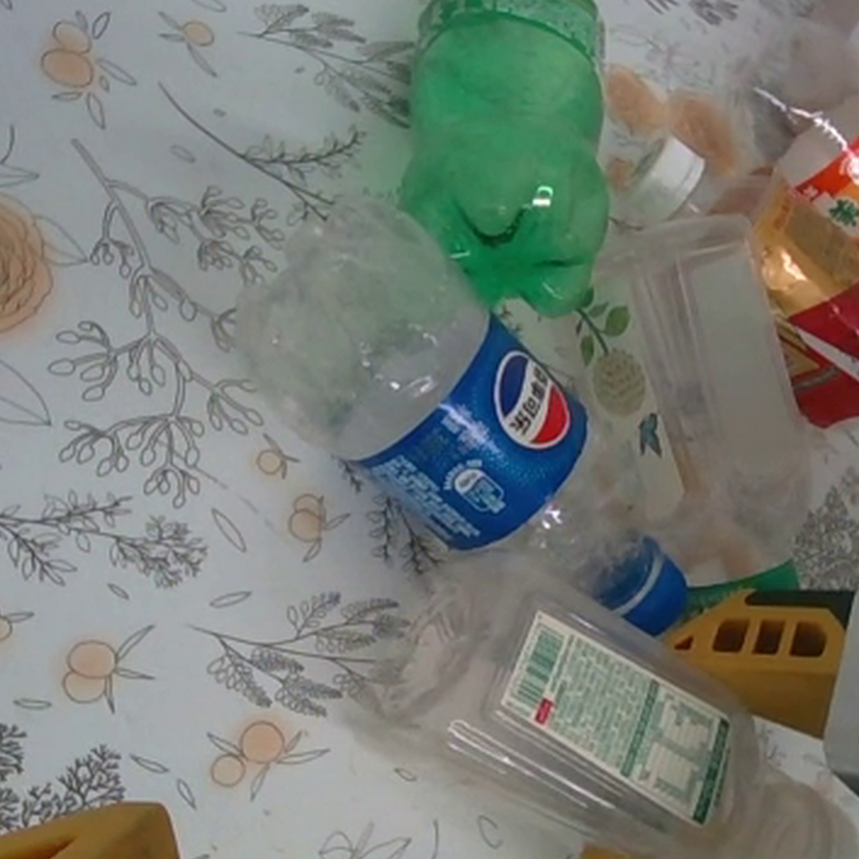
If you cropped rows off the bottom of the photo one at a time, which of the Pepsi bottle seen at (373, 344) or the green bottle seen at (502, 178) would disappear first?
The Pepsi bottle.
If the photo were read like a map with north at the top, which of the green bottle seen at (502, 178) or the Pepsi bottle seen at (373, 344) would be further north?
The green bottle.
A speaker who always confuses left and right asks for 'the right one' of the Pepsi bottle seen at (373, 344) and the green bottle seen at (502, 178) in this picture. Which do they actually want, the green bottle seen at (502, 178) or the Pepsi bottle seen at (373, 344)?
The Pepsi bottle.
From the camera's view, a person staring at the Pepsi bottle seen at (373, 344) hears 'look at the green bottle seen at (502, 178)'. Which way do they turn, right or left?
Right.
